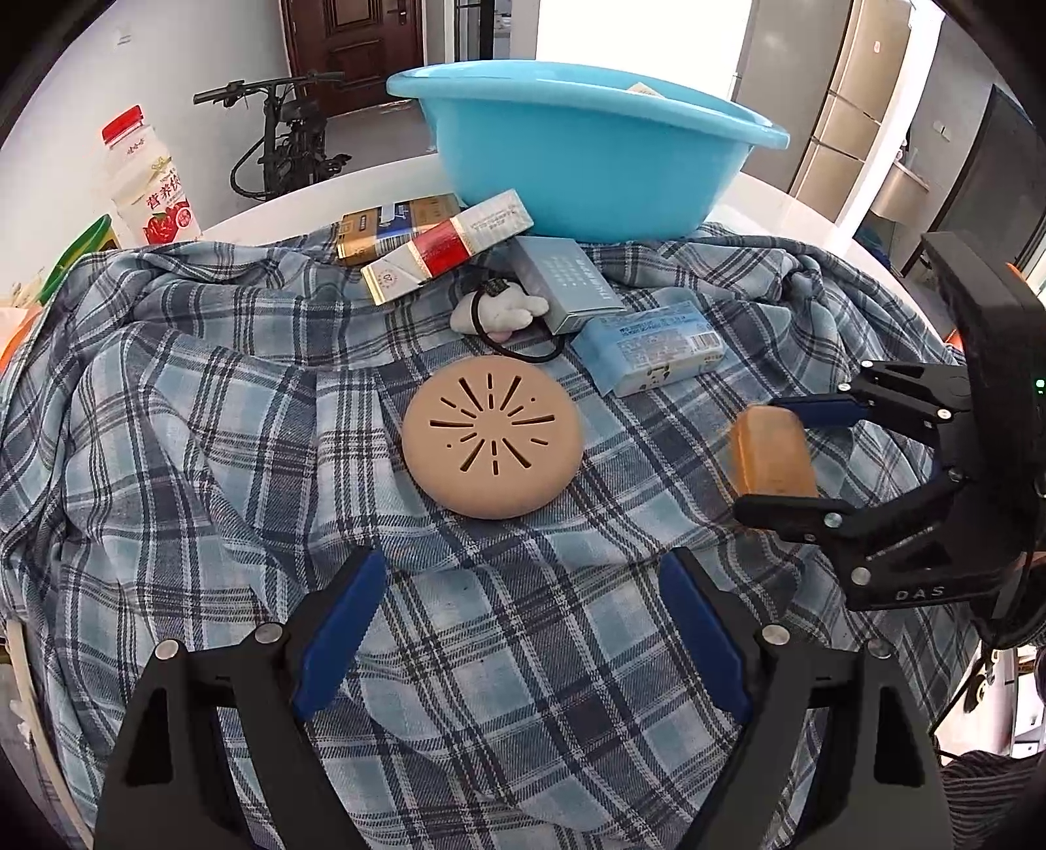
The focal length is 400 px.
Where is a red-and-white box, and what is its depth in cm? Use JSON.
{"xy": [452, 246], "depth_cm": 18.0}
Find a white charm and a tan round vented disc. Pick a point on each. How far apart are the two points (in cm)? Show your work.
White charm: at (504, 314), depth ~ 19.9 cm
Tan round vented disc: at (492, 435), depth ~ 17.5 cm
Difference in the image plane ~ 6.3 cm
Depth difference = 19.9 - 17.5 = 2.4 cm
Total distance = sqrt(difference in the image plane**2 + depth difference**2) = sqrt(6.3**2 + 2.4**2) = 6.7 cm
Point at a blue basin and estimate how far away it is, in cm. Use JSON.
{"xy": [589, 141], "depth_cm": 16.7}
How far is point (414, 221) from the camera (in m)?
0.234
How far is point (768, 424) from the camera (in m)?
0.175
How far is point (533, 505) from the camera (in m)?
0.163
